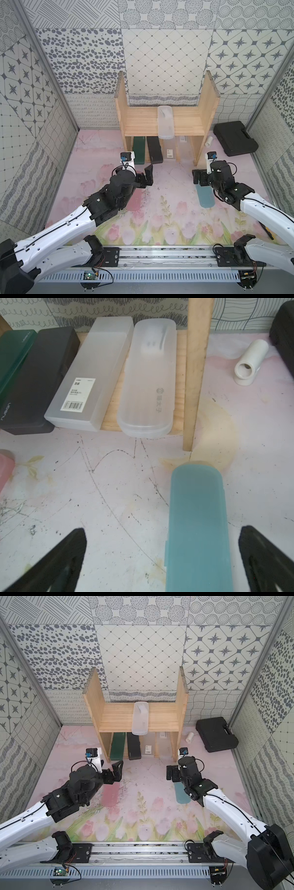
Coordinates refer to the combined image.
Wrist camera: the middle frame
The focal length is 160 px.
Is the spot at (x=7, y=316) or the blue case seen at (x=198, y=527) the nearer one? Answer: The blue case seen at (x=198, y=527)
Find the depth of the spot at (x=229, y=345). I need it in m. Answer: 0.356 m
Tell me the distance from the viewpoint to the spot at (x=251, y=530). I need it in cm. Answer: 8.0 cm
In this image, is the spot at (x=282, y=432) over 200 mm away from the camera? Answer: Yep
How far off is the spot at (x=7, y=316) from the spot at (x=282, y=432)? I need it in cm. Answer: 75.5 cm
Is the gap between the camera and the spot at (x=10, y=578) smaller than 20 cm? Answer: Nope
